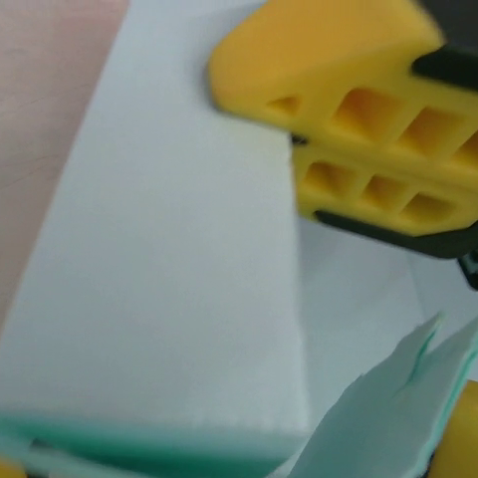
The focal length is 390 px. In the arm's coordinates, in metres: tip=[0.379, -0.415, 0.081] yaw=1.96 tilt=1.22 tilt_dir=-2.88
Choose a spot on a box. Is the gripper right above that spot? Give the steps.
Box: pixel (178, 289)
Where the gripper would land: (169, 452)
Gap right in the image ≈ -0.022 m (measured in the arm's xy plane; from this camera angle, the point appears right of the landing spot)
Gap up in the image ≈ -0.006 m (measured in the arm's xy plane; from this camera angle, the point appears above the landing spot)
Image right, in the arm's axes = (cos(yaw), sin(yaw)) = (cos(1.96), sin(1.96)) = (-0.379, 0.925)
Image up, in the arm's axes = (-sin(yaw), cos(yaw)) = (-0.925, -0.379)
Move = gap right × image right + gap up × image up = -0.022 × (-0.379, 0.925) + (-0.006) × (-0.925, -0.379) = (0.014, -0.018) m
Goal = tip + move = (0.379, -0.415) + (0.014, -0.018) = (0.393, -0.433) m
Length of the move = √(0.014² + (-0.018)²) = 0.023 m
Lined up (within 0.02 m)? 0.023 ≥ 0.02, so no
